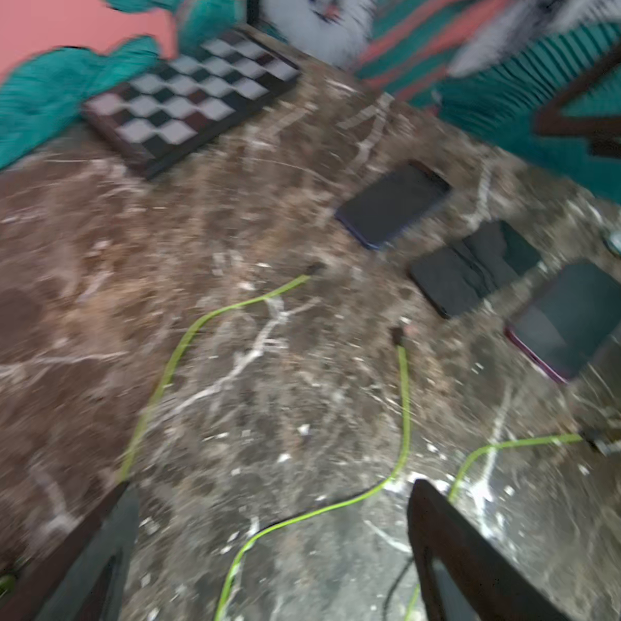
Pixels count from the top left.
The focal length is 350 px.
Q: How wide does the hand have to open to take the dark phone near (409, 190)?
A) 210 millimeters
B) 66 millimeters
C) 118 millimeters
D) 375 millimeters
A: B
